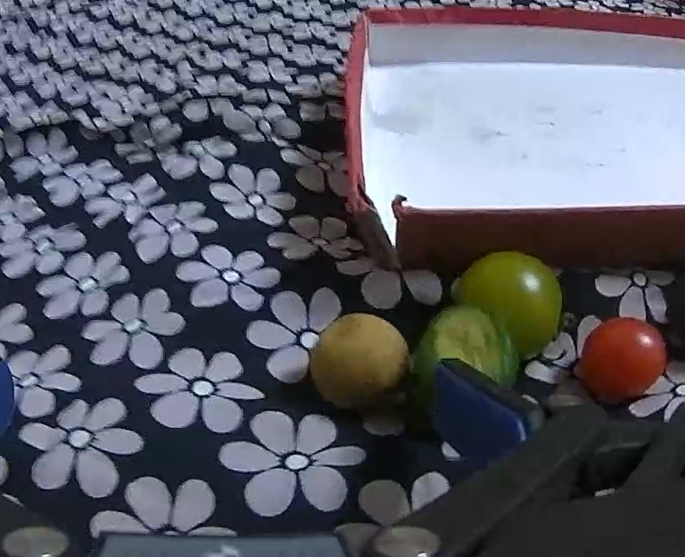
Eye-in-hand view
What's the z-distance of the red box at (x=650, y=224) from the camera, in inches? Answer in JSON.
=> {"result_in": 8.0}
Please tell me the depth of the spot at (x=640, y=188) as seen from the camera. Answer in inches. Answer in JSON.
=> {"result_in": 10.4}
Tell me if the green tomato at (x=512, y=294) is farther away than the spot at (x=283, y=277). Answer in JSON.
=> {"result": false}
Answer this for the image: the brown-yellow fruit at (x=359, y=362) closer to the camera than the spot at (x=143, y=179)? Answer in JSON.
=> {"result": true}
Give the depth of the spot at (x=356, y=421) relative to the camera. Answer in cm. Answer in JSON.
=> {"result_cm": 18.0}
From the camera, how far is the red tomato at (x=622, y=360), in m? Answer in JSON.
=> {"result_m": 0.177}
